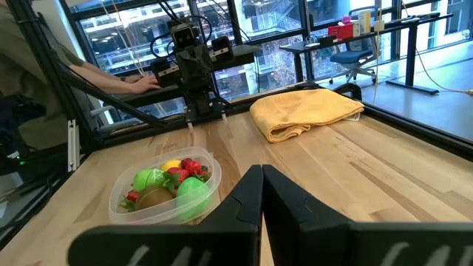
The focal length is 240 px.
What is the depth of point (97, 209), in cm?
42.4
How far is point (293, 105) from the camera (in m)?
0.604
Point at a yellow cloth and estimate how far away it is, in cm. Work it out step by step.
Position in the image: (286, 113)
Edges: (257, 124), (342, 96)
Size in pixels = sqrt((342 - 257)**2 + (124 - 96)**2) = 89 px
True size ~ 22.8 cm
Distance = focal length * true size / size in pixels = 240 * 22.8 / 89 = 61.5 cm
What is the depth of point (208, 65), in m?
0.547
